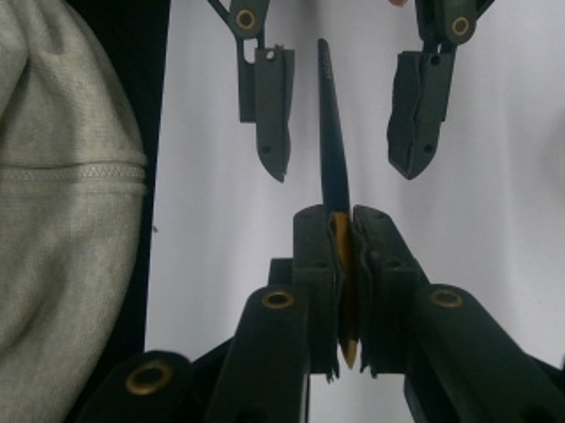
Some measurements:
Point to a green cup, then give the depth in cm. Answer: I can't see the green cup here.
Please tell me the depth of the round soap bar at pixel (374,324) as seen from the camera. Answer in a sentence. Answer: I can't answer that: there isn't a round soap bar in the photo.
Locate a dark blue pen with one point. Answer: (332,150)
